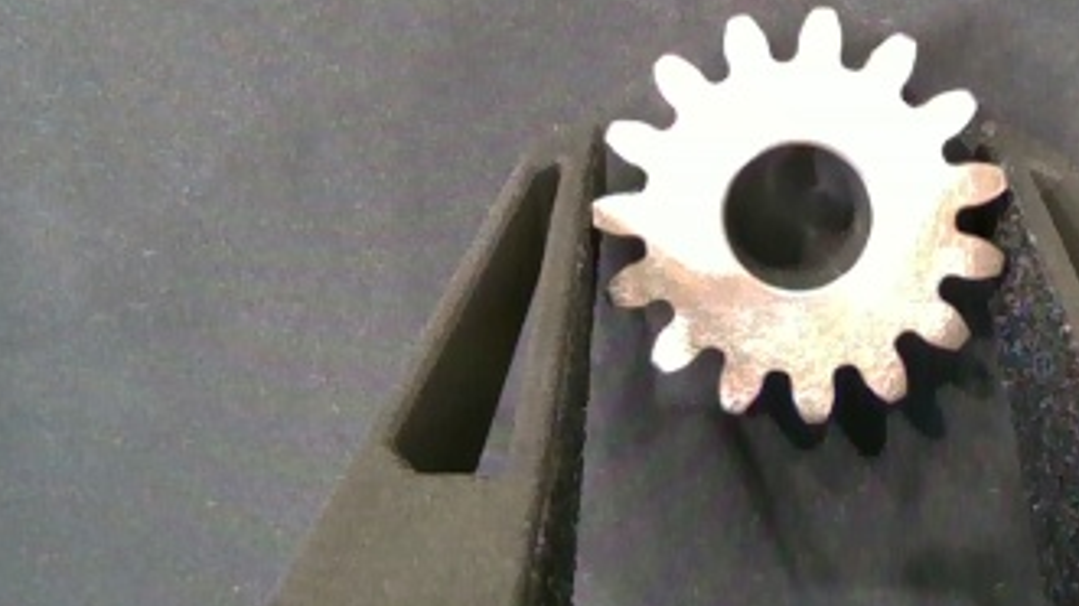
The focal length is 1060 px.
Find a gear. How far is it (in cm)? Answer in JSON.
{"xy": [803, 304], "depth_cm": 10.9}
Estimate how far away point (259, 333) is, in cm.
13.7
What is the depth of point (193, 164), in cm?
13.5
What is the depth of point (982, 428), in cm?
13.4
